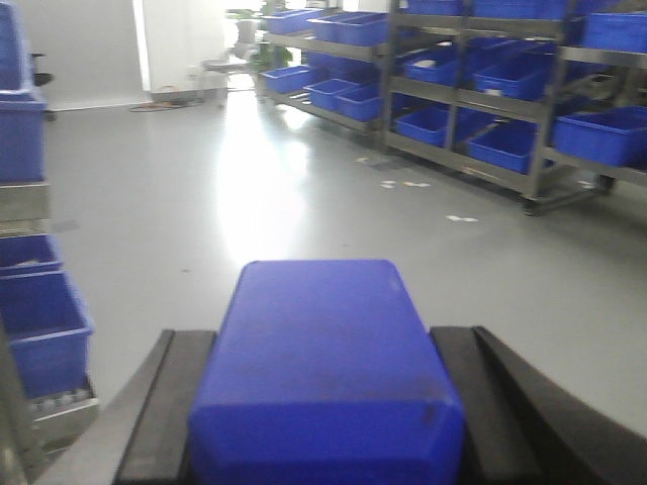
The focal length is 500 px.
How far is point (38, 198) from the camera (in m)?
0.901
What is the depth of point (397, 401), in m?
0.086
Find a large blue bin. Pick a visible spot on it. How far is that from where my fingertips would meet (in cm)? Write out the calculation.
Where the fingertips would meet: pixel (324, 350), depth ≈ 12.0 cm
Large blue bin: pixel (327, 389), depth ≈ 8.9 cm
Ahead = object depth - fingertip depth = 8.9 - 12.0 = -3.1 cm
Right of the fingertips ≈ 0.0 cm
Down from the fingertips ≈ -0.1 cm
Straight-line distance = √(ahead² + right² + down²) = √((-3.1)² + 0.0² + (-0.1)²) = 3.1 cm
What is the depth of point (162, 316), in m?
2.008
